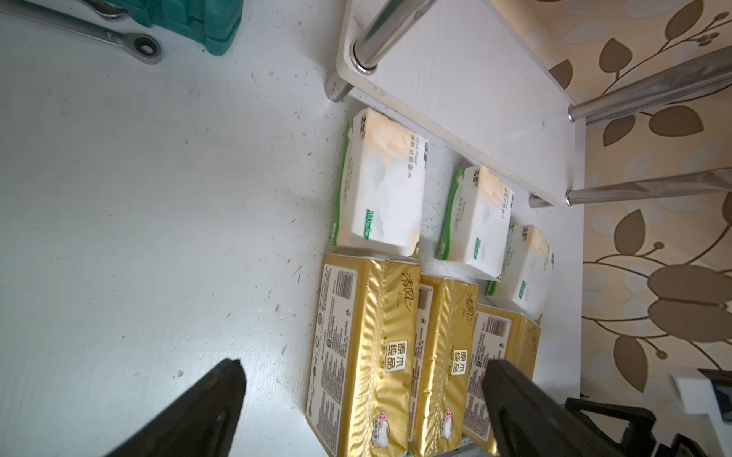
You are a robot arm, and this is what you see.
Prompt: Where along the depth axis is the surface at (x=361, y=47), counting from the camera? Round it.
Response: ~23 cm.

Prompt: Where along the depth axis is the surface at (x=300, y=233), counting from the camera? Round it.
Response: ~26 cm.

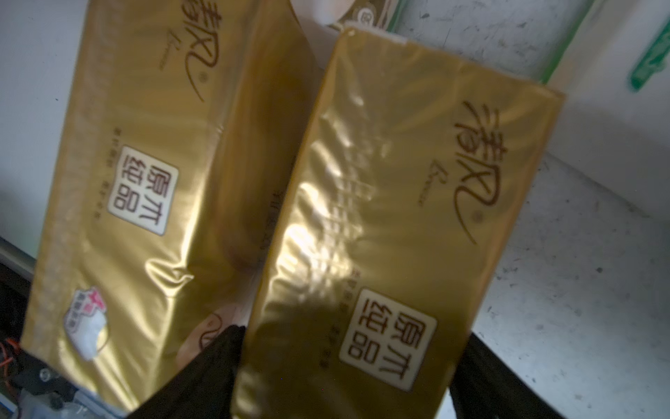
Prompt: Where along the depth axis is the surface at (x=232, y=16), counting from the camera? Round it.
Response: ~7 cm.

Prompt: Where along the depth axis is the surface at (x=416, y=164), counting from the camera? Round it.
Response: ~7 cm.

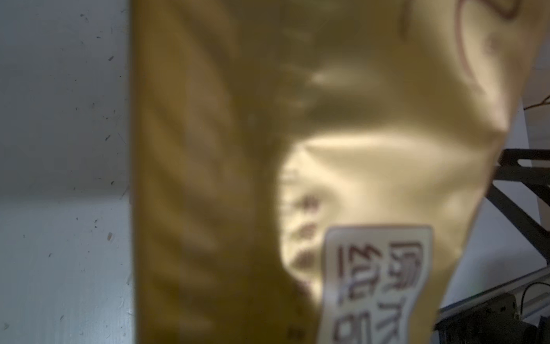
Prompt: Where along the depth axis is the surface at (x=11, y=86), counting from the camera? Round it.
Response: ~21 cm.

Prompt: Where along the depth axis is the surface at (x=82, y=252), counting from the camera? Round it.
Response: ~22 cm.

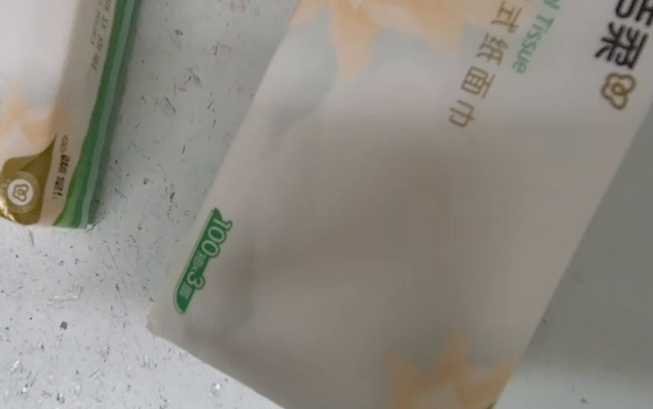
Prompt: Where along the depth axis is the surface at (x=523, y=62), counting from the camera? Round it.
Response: ~16 cm.

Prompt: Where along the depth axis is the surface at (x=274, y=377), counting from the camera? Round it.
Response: ~15 cm.

